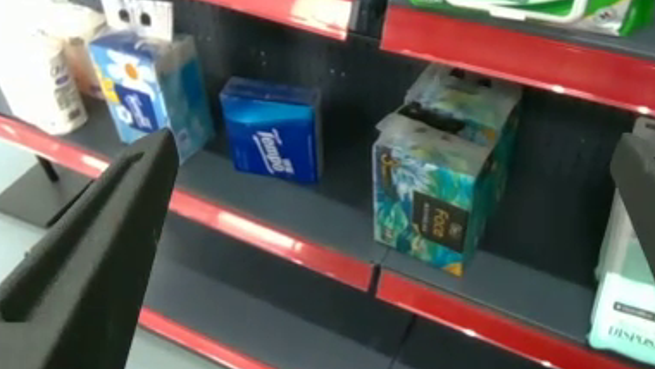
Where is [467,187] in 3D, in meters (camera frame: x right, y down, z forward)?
(0.165, 0.003, 0.656)

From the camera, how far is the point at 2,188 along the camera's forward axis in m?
1.950

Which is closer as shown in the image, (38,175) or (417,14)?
(417,14)

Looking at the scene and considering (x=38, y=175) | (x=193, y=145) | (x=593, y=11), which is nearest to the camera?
(x=593, y=11)

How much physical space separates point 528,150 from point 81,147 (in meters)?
0.815

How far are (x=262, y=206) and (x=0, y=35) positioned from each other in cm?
59.1

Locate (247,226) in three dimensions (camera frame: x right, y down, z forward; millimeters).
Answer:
(-126, 68, 912)

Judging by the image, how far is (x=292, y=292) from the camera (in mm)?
1266

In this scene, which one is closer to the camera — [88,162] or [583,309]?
[583,309]

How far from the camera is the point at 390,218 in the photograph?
30.66 inches

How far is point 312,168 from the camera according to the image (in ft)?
3.008

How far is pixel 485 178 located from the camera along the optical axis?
693 millimetres

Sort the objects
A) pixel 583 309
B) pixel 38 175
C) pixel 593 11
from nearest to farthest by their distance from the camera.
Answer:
pixel 593 11, pixel 583 309, pixel 38 175

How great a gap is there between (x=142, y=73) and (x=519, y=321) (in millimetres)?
669

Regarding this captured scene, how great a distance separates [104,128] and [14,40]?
0.215m

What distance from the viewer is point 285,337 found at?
1.189 metres

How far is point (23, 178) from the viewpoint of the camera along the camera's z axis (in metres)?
1.954

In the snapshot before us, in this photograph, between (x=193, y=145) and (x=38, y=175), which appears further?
(x=38, y=175)

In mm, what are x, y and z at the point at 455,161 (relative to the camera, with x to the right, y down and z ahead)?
(151, -27, 659)

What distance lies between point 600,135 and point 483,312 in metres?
0.325

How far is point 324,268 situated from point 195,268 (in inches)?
23.29

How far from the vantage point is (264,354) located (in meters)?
1.171

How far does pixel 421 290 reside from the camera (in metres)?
0.776
